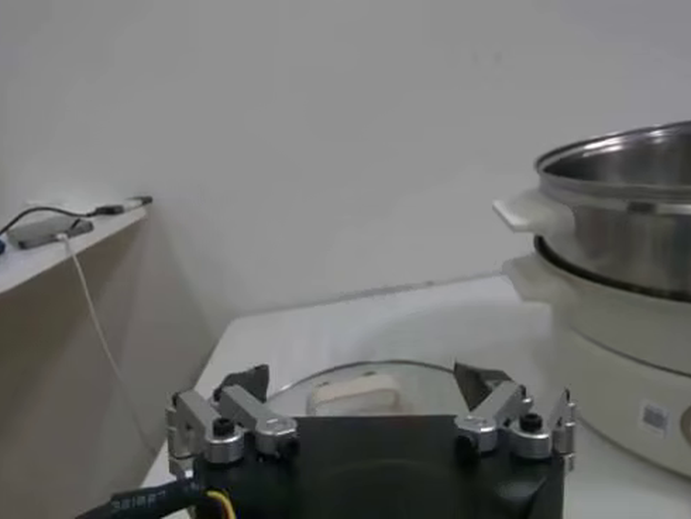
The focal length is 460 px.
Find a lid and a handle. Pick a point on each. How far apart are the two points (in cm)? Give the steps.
Lid: at (388, 387), depth ≈ 39.9 cm
Handle: at (536, 215), depth ≈ 35.3 cm
Difference across the image ≈ 17.9 cm
Depth difference = 39.9 - 35.3 = 4.6 cm
Distance = sqrt(difference across the image^2 + depth difference^2) = sqrt(17.9^2 + 4.6^2) = 18.5 cm
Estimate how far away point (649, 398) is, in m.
0.329
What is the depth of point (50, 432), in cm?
88.3
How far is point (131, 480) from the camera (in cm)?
90.9
